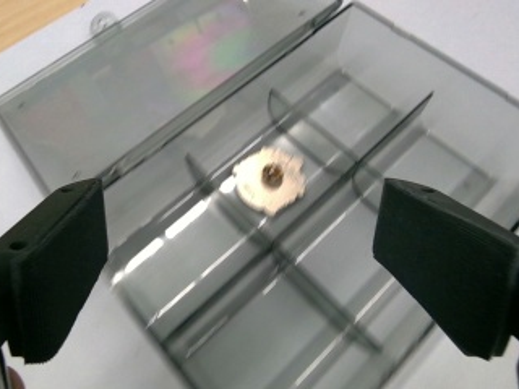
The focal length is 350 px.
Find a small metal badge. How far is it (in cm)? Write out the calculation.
Location: (270, 175)
Edges: (240, 198), (302, 159)
Span in pixels = √((302 - 240)² + (198 - 159)²) = 73 px
Actual span ≈ 4.1 cm
Distance = focal length × actual span / span in pixels = 350 × 4.1 / 73 = 19.7 cm
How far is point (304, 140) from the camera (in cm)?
19.9
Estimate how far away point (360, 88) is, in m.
0.21
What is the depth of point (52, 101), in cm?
21.8
